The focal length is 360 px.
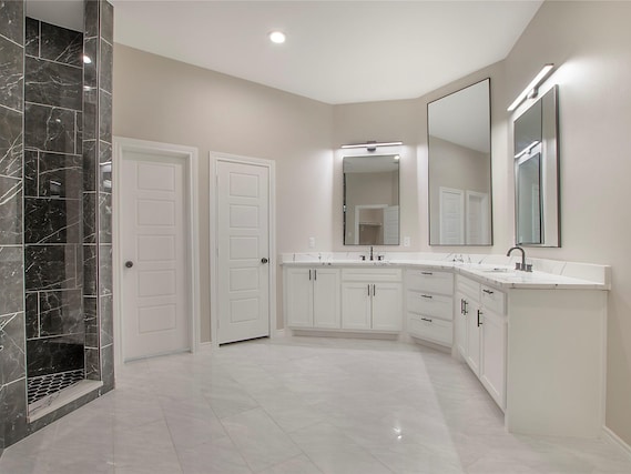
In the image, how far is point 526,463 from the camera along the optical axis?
175 cm

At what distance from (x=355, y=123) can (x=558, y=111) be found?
248cm

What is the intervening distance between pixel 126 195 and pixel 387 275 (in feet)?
8.92

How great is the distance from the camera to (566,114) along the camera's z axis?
2325 mm

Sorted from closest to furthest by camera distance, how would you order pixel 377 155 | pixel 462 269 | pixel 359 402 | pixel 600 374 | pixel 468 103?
pixel 600 374
pixel 359 402
pixel 462 269
pixel 468 103
pixel 377 155

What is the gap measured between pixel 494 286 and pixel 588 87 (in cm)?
130

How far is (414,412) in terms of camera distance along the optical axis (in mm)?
2284

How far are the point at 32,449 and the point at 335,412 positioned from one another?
1.69 meters

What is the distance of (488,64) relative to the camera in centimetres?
355

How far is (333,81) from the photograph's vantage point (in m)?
3.94

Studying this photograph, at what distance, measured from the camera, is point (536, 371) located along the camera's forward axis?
201 cm

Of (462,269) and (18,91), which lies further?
(462,269)

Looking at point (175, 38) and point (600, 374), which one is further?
point (175, 38)

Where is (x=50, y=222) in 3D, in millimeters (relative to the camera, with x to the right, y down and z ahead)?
(-2053, -112, 2790)

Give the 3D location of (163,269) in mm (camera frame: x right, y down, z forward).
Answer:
(-1461, 309, 3457)

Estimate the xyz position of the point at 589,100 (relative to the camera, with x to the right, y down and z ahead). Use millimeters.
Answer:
(1602, -798, 2081)

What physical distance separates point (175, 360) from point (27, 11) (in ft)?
9.86

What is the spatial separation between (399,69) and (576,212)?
2.26 meters

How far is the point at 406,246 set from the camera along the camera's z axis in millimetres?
4351

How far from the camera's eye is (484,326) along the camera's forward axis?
2493mm

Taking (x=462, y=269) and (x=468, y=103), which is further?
(x=468, y=103)

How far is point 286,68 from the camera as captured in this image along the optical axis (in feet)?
12.0

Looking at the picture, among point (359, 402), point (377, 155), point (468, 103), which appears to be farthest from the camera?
point (377, 155)
